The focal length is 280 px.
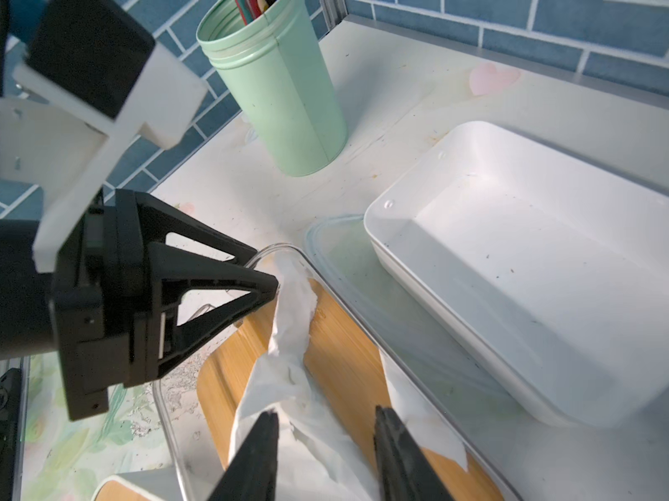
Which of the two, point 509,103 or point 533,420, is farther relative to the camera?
point 509,103

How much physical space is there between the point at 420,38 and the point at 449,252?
0.340m

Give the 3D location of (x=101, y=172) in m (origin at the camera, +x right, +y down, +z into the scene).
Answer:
(-0.086, -0.027, 0.099)

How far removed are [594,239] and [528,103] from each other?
0.526ft

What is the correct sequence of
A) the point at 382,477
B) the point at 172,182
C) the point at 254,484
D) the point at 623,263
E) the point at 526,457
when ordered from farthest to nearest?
the point at 172,182
the point at 623,263
the point at 526,457
the point at 382,477
the point at 254,484

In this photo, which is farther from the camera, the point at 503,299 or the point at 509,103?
the point at 509,103

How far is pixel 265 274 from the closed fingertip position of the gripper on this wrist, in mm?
99

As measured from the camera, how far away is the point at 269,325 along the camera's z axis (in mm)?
188

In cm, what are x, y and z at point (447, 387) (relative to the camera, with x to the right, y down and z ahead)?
(8.3, 9.5, 21.1)

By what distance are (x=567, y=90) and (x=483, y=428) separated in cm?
31.5

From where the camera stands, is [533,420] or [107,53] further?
[533,420]

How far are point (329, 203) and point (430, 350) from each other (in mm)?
186

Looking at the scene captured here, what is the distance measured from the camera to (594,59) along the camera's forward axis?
0.991 feet

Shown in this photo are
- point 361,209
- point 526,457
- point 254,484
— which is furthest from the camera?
point 361,209

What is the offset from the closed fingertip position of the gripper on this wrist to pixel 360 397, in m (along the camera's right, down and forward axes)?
(0.018, 0.019, 0.055)

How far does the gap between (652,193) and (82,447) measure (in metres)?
0.543

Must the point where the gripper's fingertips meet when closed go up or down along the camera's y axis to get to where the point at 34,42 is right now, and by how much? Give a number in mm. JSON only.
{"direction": "up", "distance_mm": 110}

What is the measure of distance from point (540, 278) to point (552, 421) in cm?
9.4

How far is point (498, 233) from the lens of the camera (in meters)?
0.251

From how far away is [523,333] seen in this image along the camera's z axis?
0.211 metres

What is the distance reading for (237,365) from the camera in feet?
0.599

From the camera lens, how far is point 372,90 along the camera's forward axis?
40.8 centimetres

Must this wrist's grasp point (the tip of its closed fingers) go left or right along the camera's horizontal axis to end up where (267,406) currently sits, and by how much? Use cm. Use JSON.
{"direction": "left", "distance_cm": 2.8}

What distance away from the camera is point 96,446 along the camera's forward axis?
285mm

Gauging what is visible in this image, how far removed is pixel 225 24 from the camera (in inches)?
11.75

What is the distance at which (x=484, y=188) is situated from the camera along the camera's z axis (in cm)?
27.7

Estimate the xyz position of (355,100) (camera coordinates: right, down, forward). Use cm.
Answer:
(2.8, -19.9, 40.9)
